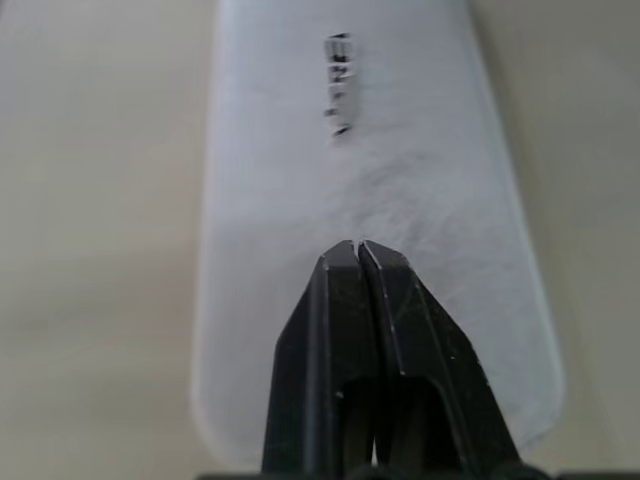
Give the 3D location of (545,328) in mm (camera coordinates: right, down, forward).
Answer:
(55, 21, 102)

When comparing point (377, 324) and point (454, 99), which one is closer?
point (377, 324)

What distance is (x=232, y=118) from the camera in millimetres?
124

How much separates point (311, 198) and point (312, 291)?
41 mm

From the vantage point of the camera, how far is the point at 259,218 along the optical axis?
0.110m

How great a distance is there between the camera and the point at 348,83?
0.120 metres

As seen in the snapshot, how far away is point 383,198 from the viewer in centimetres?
11.0

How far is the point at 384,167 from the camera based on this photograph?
0.369 feet

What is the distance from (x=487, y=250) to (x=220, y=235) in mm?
68

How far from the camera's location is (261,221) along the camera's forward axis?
110mm

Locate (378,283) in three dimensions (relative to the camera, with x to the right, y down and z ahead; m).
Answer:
(0.010, 0.008, 0.074)

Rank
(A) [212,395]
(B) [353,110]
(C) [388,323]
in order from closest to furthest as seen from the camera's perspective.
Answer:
(C) [388,323]
(A) [212,395]
(B) [353,110]

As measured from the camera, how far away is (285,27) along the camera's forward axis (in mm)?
130

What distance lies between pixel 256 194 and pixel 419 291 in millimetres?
57

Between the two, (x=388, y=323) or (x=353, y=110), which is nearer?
(x=388, y=323)

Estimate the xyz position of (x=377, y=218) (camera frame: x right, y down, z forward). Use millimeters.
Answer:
(15, -6, 108)

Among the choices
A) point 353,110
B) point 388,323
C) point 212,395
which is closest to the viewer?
point 388,323

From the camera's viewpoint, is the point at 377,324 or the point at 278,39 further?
the point at 278,39

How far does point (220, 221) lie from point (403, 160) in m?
0.051

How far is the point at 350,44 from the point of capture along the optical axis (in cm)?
12.5

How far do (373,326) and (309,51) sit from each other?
91 millimetres

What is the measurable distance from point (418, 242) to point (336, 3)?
0.081 metres

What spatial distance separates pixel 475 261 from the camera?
0.103 metres
